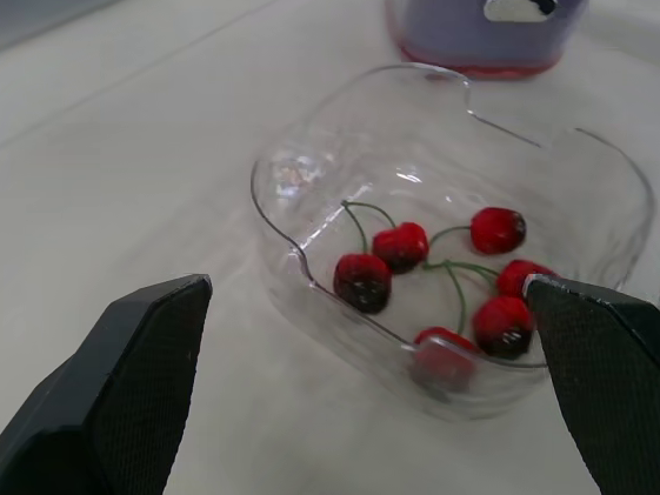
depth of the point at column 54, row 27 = 38.9 cm
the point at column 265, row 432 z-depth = 19.2 cm
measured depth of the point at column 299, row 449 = 18.8 cm
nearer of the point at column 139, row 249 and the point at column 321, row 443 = The point at column 321, row 443
